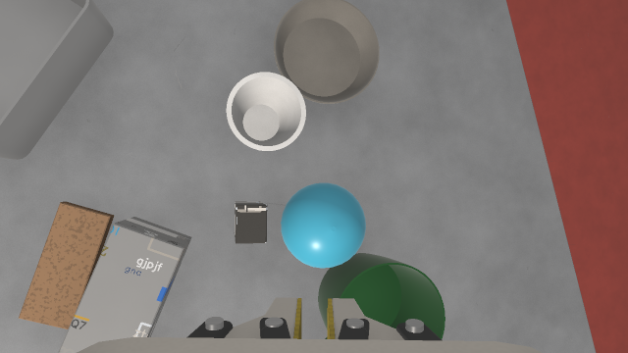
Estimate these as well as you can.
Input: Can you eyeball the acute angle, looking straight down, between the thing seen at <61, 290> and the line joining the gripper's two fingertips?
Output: 73 degrees.
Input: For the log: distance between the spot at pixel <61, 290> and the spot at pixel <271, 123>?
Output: 204mm.
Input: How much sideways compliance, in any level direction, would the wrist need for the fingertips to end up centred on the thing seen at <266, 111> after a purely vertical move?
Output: 99mm.
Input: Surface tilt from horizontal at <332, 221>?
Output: 9 degrees.
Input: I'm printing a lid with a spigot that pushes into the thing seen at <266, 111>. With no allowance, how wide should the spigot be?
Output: 50mm.
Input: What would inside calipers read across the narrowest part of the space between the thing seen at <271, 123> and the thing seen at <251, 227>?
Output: 38mm.
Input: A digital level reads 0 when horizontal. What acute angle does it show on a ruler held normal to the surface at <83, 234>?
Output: 90 degrees.
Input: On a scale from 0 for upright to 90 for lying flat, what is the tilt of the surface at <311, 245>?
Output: 54 degrees.
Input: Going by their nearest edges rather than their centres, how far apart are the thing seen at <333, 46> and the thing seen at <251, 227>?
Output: 91mm.
